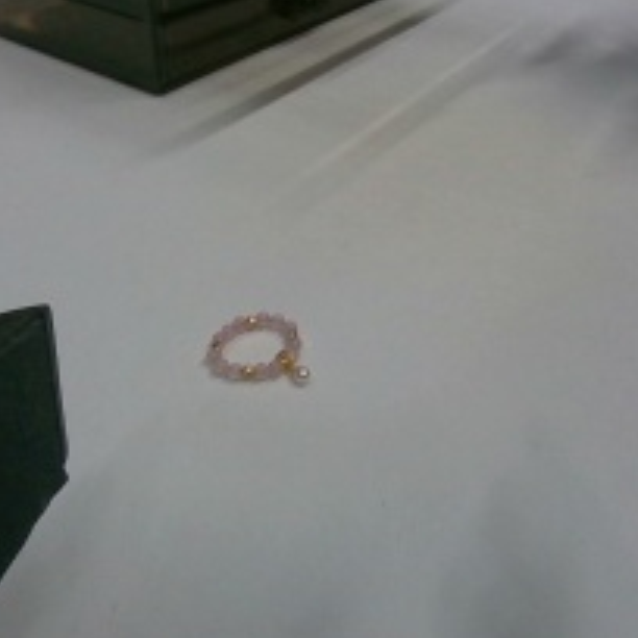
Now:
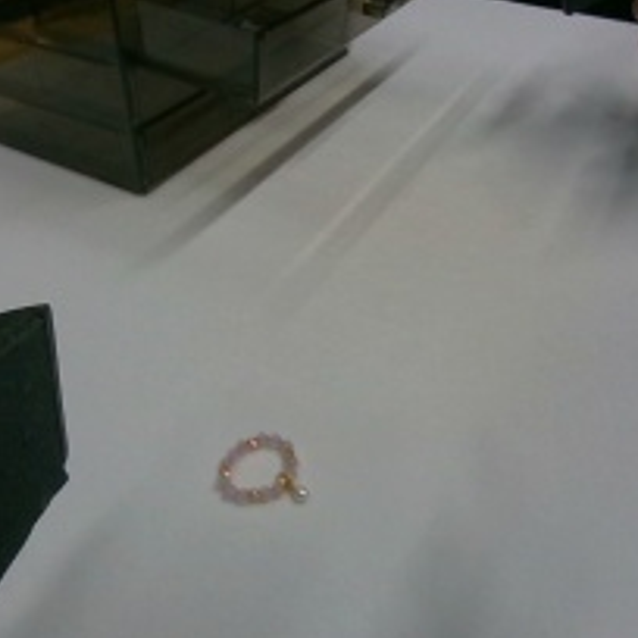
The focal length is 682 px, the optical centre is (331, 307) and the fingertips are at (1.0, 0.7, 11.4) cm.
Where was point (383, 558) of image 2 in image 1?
[390, 447]
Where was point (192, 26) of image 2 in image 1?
out of view
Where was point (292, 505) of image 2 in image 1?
[290, 384]
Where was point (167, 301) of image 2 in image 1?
[173, 189]
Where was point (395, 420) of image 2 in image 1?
[414, 314]
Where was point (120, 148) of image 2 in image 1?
[139, 41]
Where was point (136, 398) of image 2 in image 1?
[127, 271]
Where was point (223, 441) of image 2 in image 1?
[219, 316]
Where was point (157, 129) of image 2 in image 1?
[181, 29]
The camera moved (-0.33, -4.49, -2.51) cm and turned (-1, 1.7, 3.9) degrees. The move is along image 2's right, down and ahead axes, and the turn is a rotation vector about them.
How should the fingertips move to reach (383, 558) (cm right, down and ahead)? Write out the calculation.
Match in image 1: (390, 447)
Lens distortion: small
Corrected for the turn = (390, 447) rotated by (1, -1.7, -3.9) degrees = (378, 431)
Disparity in y = 431 − 558 = -127 px
Pixels from centre = 431 − 307 = 124 px
Depth = (focal length × move down − pixels from centre × move ahead) / disparity = (682 × (-4.49) − 124 × (-2.51)) / (-127) = (-3062.18 − (-311.24)) / (-127) = -2750.94 / (-127) = 21.7 cm
Right of the camera = (x − centre x) × depth / focal length = (383 − 331) × 21.7 / 682 = 1.7 cm
Down from the camera = (y − centre y) × depth / focal length = (558 − 307) × 21.7 / 682 = 8.0 cm
Offset = (right, down, depth) − fingertips = (1.7, 8.0, 21.7) − (1.0, 0.7, 11.4) = (0.7, 7.3, 10.3) cm
Between the fingers? no
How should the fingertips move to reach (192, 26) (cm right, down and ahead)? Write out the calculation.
Match in image 1: out of view, so can't triangulate
Estimated depth ≈ 28.0 cm
Right of the camera = (x − centre x) × depth / focal length = (192 − 331) × 28.0 / 682 = -5.7 cm
Down from the camera = (y − centre y) × depth / focal length = (26 − 307) × 28.0 / 682 = -11.5 cm
Offset = (right, down, depth) − fingertips = (-5.7, -11.5, 28.0) − (1.0, 0.7, 11.4) = (-6.7, -12.2, 16.6) cm
Between the fingers? no
